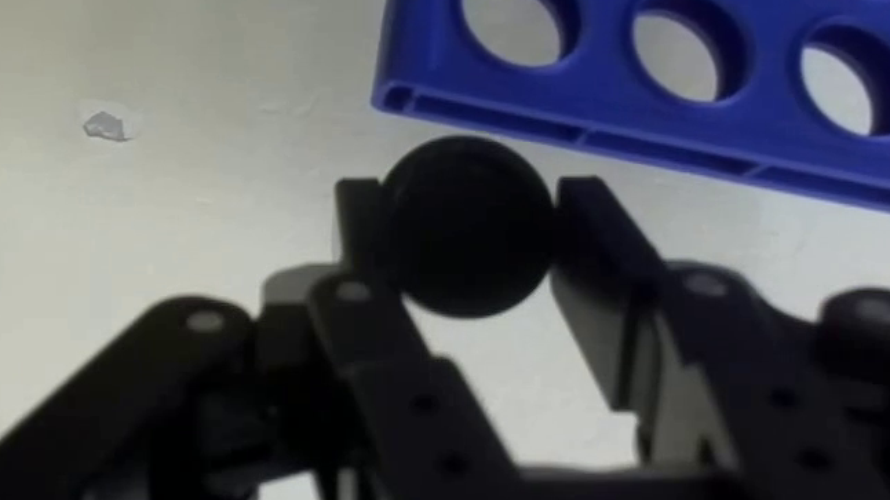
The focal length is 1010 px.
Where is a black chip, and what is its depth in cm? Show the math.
Position in the image: (469, 232)
Opposite edges: (462, 318), (471, 137)
Size in pixels = sqrt((471 - 462)^2 + (318 - 137)^2) = 181 px
Physical size ≈ 3.0 cm
Depth = focal length * physical size / size in pixels = 1010 * 3.0 / 181 = 16.7 cm
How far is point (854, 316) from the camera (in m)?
0.12
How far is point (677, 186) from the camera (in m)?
0.34
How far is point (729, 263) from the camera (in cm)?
33.7
